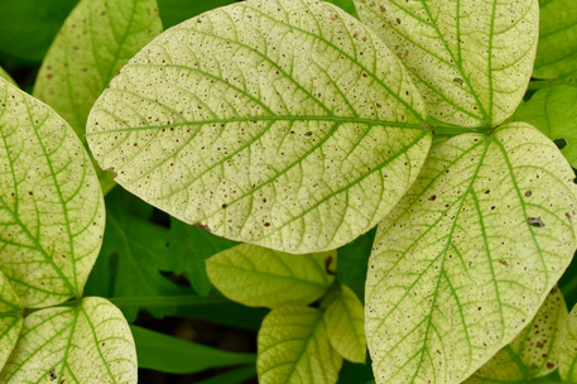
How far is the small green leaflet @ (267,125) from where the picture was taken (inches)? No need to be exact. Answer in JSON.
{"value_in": 12}
